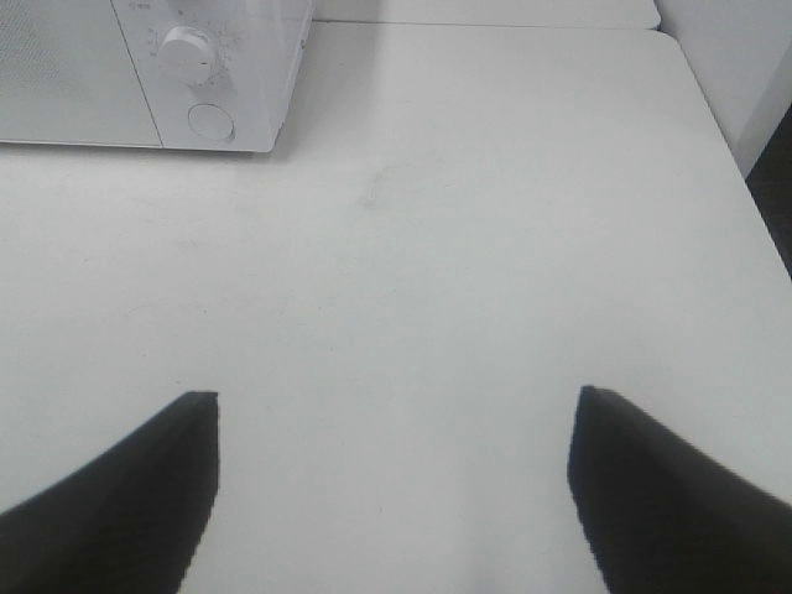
Before the grasp: does the round button located at (210,123) fit within a 0.05 m grip aperture? (Y/N)
Y
